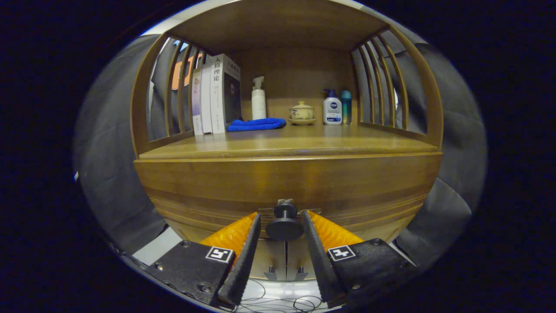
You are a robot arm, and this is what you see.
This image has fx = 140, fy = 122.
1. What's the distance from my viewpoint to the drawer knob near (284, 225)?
Approx. 115mm.
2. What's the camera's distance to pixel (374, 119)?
Approx. 338mm.
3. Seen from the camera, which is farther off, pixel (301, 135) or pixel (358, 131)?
Pixel (358, 131).
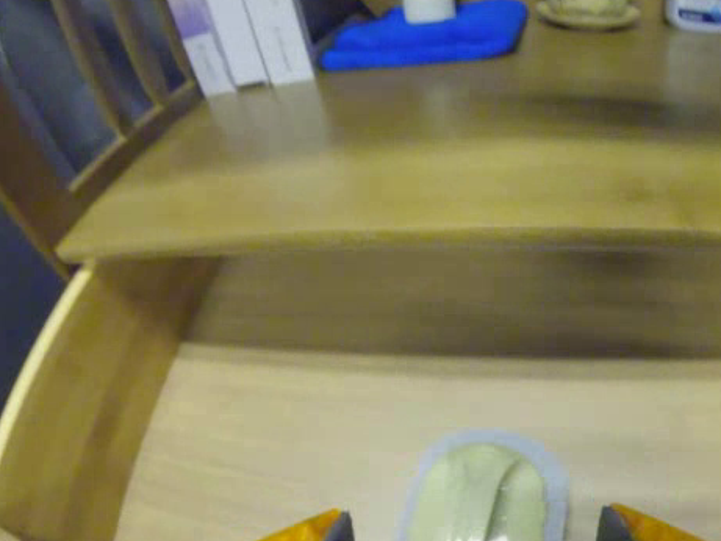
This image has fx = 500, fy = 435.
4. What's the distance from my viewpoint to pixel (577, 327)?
Approx. 273mm.
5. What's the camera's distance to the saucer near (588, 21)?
Approx. 321mm.
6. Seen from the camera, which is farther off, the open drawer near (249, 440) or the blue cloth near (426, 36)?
The blue cloth.
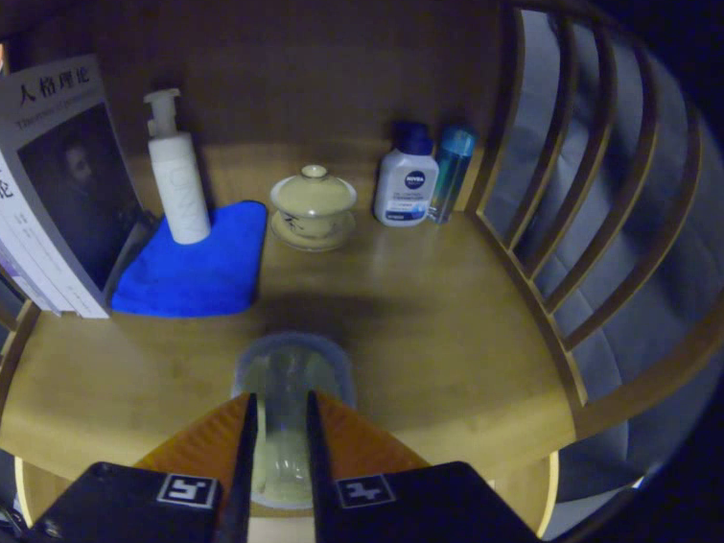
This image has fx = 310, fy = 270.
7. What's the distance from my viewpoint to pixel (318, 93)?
Approx. 245mm.
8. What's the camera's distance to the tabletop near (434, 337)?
Approx. 252mm.
